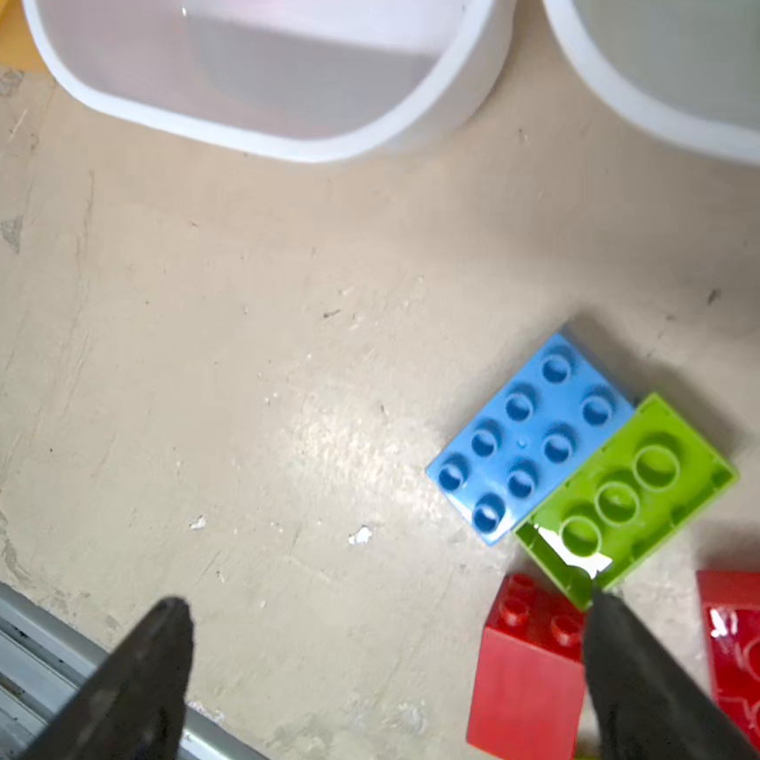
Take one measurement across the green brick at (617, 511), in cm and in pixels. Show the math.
Real span: about 6.3 cm
Edge pixels: (552, 577), (697, 433)
Apparent span = sqrt((697 - 552)^2 + (577 - 433)^2) = 204 px
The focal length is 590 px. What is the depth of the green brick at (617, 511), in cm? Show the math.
Depth = focal length * real span / apparent span = 590 * 6.3 / 204 = 18.2 cm
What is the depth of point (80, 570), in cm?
29.5
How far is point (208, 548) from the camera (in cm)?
26.2
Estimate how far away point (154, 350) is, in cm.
26.8
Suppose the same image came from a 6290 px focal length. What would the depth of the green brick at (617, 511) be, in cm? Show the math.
Depth = focal length * real span / apparent span = 6290 * 6.3 / 204 = 194.2 cm
